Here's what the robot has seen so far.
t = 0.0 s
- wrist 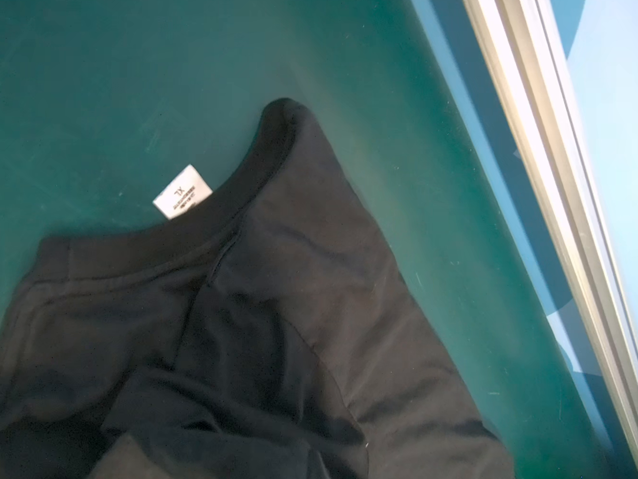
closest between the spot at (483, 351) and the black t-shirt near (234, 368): the black t-shirt near (234, 368)
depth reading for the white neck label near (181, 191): 183 millimetres
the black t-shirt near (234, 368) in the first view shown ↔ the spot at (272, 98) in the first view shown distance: 165 millimetres
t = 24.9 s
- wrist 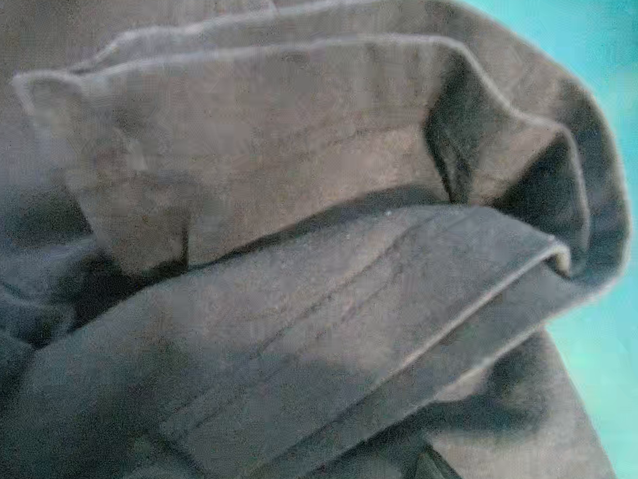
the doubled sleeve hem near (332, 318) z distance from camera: 91 millimetres
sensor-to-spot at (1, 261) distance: 93 millimetres
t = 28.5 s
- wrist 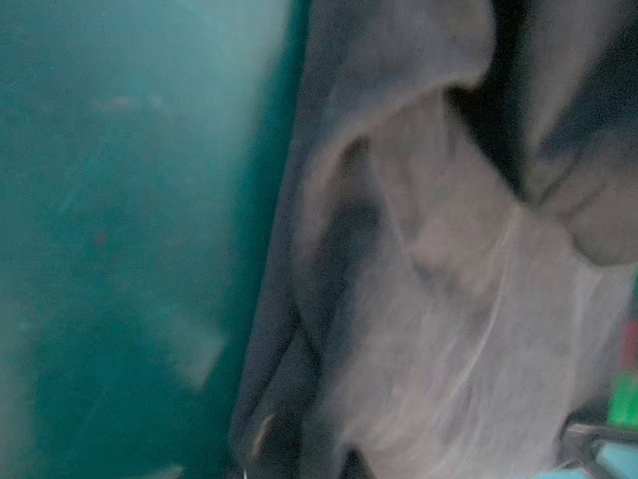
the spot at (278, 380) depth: 86 millimetres
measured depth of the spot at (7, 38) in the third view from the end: 142 millimetres
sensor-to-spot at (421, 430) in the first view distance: 291 millimetres
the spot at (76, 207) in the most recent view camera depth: 64 millimetres
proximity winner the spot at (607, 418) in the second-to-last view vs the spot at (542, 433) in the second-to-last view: the spot at (542, 433) in the second-to-last view
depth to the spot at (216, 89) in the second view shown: 80 millimetres
